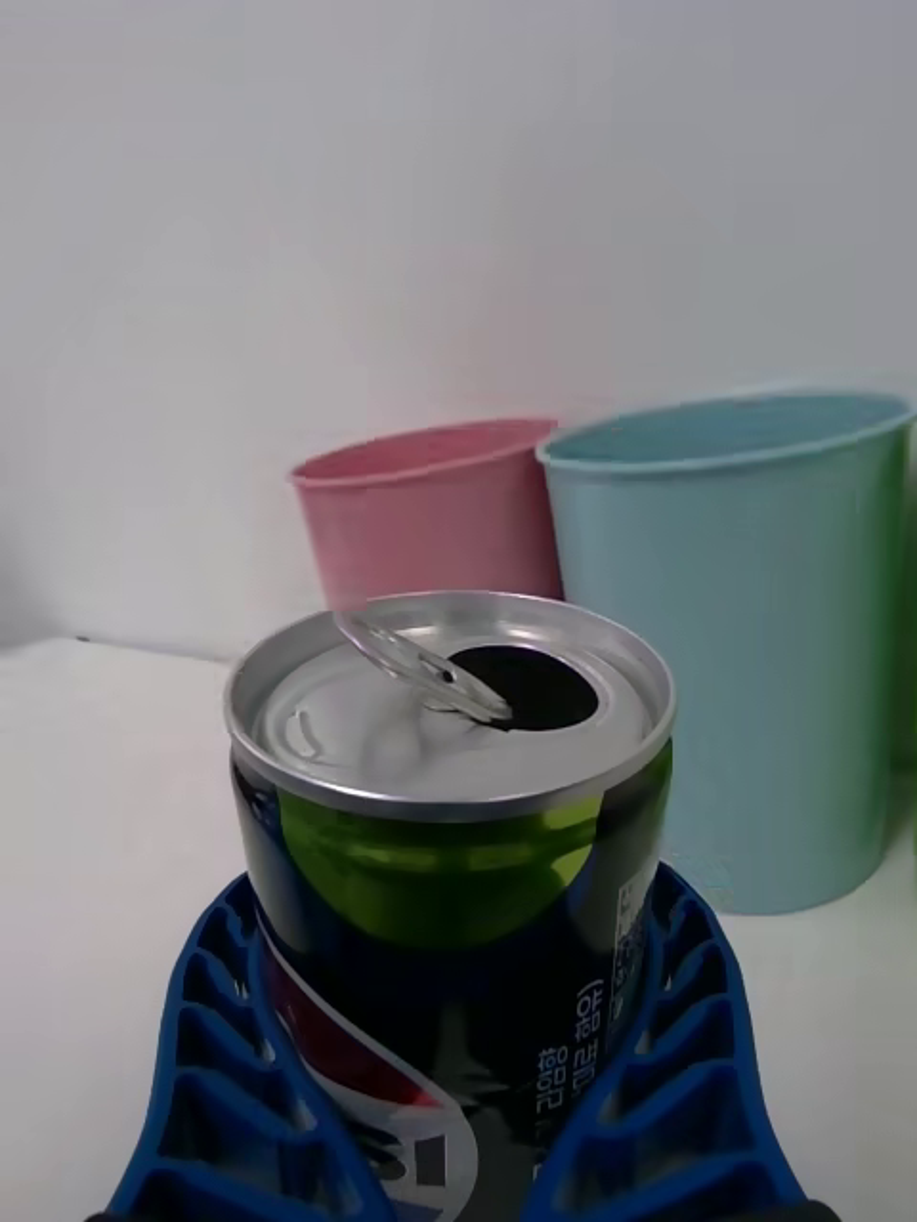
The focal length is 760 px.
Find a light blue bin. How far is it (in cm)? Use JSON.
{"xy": [772, 566], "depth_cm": 29.2}
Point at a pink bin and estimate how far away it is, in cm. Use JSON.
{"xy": [482, 503], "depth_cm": 38.0}
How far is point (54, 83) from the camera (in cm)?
58.4
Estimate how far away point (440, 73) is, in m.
0.424
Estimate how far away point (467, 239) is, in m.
0.457
